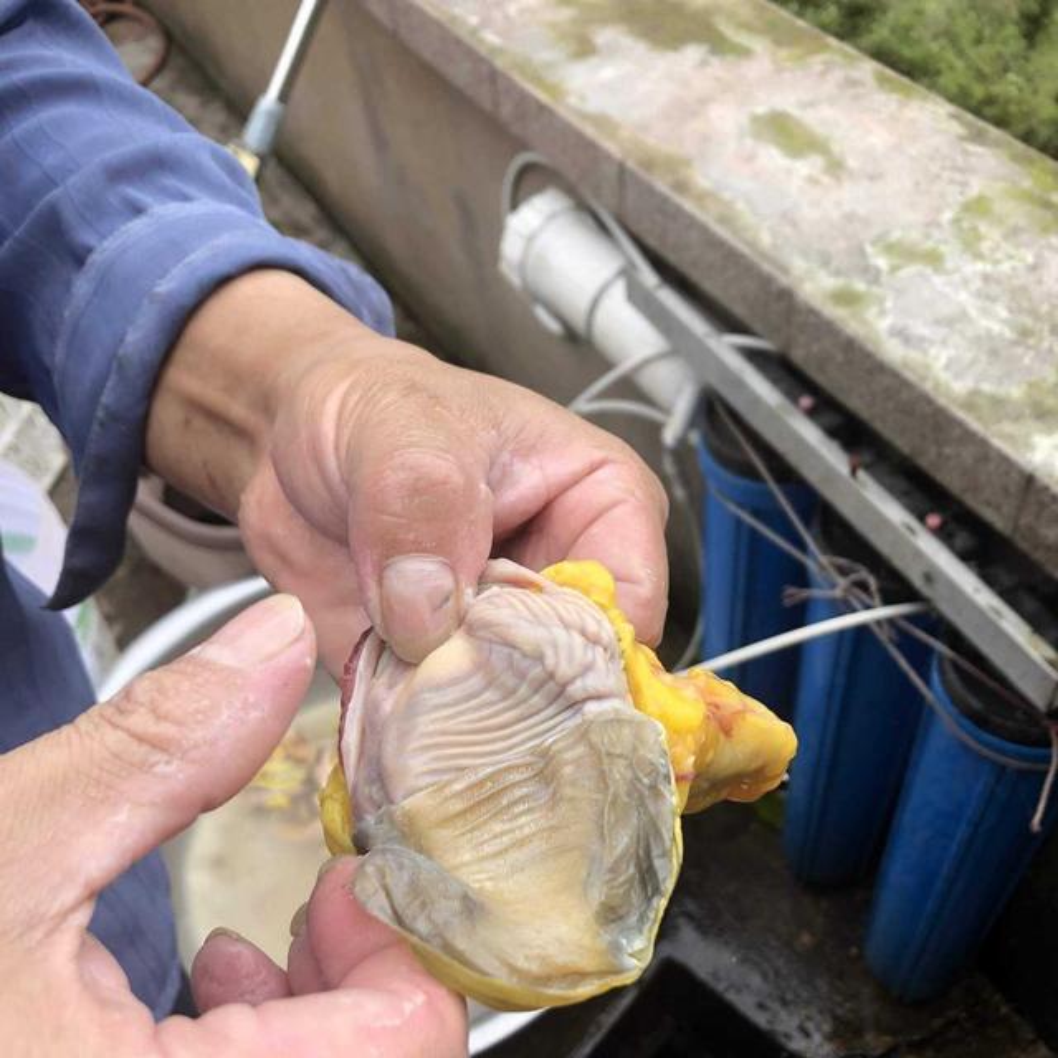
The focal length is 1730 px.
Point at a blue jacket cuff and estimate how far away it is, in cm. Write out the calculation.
Location: (139, 343)
Edge pixels: (50, 604), (245, 214)
Size in the image = sqrt((245 - 50)^2 + (604 - 214)^2) = 436 px
True size: about 11.7 cm
Depth = focal length * true size / size in the image = 1730 * 11.7 / 436 = 46.4 cm
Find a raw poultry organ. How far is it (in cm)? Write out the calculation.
Location: (536, 786)
Edge pixels: (407, 934), (652, 653)
Size in the image = sqrt((652 - 407)^2 + (934 - 653)^2) = 373 px
True size: about 8.2 cm
Depth = focal length * true size / size in the image = 1730 * 8.2 / 373 = 38.0 cm
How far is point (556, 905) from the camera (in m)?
0.361
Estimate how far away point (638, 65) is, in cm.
63.5
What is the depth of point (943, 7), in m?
0.630
